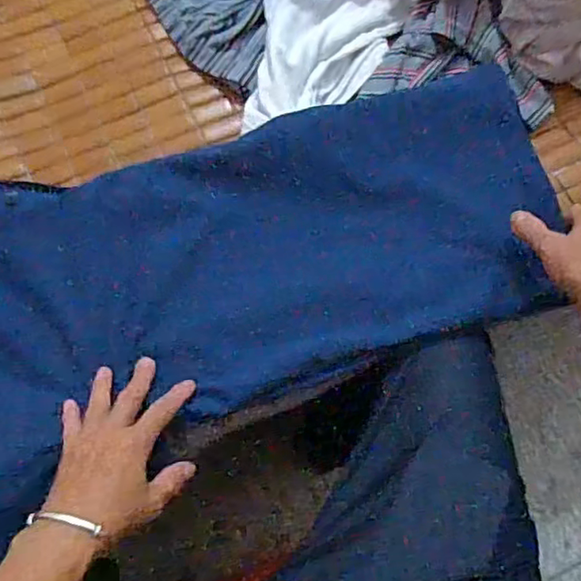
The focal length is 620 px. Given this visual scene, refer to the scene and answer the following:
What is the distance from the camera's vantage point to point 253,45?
62.5 centimetres

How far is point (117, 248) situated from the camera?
1.807ft

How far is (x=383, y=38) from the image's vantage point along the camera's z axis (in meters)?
0.627

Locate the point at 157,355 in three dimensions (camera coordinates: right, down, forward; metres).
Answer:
(-0.110, 0.055, 0.530)

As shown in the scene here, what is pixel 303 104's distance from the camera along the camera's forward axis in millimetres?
608

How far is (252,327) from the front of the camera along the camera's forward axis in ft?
1.808

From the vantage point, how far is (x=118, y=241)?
0.553 metres

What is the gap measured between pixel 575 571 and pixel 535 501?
10.9cm

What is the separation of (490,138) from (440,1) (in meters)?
0.147

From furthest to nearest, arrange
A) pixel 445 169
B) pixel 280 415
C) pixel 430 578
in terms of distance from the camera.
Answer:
pixel 445 169, pixel 280 415, pixel 430 578

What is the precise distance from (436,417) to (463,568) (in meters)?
0.118

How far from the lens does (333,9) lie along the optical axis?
2.076 ft

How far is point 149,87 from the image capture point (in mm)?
629

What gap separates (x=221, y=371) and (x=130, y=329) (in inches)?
3.32

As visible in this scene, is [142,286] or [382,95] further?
[382,95]

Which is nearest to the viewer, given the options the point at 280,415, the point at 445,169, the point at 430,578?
the point at 430,578

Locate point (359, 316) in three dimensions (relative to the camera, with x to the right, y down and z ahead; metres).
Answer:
(0.065, 0.024, 0.557)

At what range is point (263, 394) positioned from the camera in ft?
1.757

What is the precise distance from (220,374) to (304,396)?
7.4 cm

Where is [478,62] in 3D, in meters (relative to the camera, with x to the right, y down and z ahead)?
(0.187, -0.224, 0.605)

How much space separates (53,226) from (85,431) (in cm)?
18.1

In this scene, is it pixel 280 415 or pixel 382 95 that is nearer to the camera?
pixel 280 415
